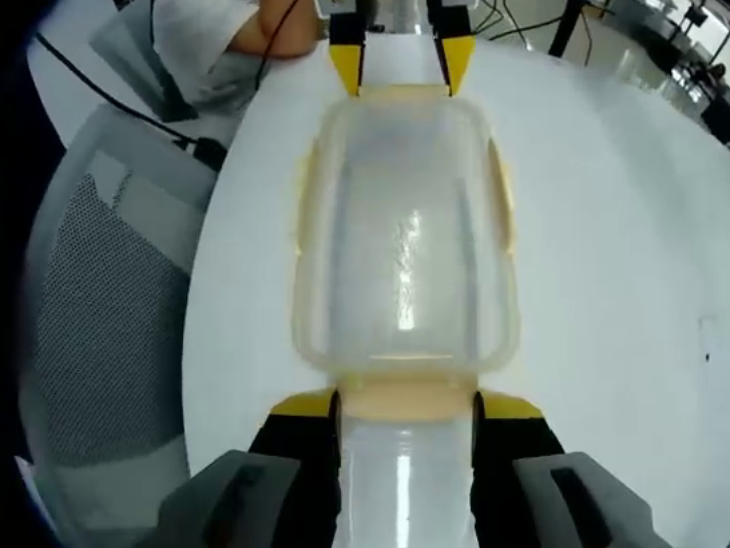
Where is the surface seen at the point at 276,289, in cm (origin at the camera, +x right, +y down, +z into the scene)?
(-7.4, 1.3, 22.8)

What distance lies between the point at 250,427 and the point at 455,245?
22.5 cm

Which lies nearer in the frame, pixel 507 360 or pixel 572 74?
pixel 507 360

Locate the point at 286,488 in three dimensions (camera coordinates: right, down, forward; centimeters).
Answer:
(-2.0, 4.9, 5.0)

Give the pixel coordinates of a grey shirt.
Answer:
(218, 16)

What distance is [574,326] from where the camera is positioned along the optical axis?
186 millimetres

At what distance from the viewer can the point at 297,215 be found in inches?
9.55

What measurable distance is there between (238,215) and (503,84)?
0.353 metres

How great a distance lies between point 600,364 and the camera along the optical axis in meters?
0.172

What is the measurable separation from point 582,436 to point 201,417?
33.7 centimetres

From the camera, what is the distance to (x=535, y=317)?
19.4cm

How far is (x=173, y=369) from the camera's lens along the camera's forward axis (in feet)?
0.767

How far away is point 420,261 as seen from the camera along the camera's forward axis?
0.211 meters

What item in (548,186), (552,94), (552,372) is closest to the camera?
(552,372)

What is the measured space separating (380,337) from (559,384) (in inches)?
5.98

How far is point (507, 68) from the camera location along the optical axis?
0.936ft

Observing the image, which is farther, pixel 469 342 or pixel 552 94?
pixel 552 94

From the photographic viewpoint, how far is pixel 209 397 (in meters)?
0.210
